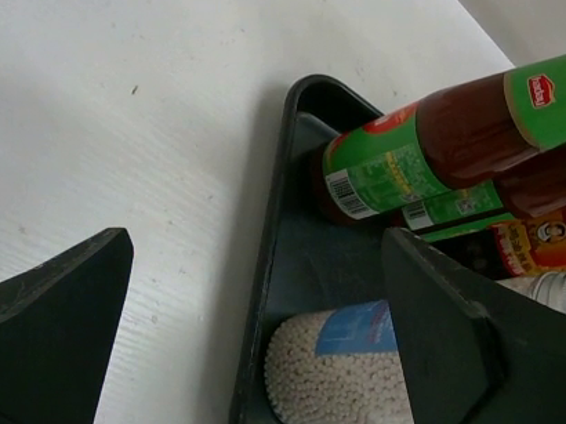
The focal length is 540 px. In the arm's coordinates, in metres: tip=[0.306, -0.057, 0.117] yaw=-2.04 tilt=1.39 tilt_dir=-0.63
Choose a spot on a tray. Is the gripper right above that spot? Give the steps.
Tray: at (316, 272)
Spot straight below the gripper: (89, 303)
Error right in the picture ≈ 0.130 m
Error up in the picture ≈ 0.038 m
Picture right, in the arm's axes = (cos(yaw), sin(yaw)) = (cos(-2.04), sin(-2.04)) = (-0.452, -0.892)
Picture up, in the arm's axes = (-sin(yaw), cos(yaw)) = (0.892, -0.452)
Move = error right × picture right + error up × picture up = 0.130 × (-0.452, -0.892) + 0.038 × (0.892, -0.452) = (-0.025, -0.133) m
Goal = tip + move = (0.306, -0.057) + (-0.025, -0.133) = (0.281, -0.190) m
Length of the move = √((-0.025)² + (-0.133)²) = 0.135 m
Lined up (within 0.02 m)? 0.135 ≥ 0.02, so no
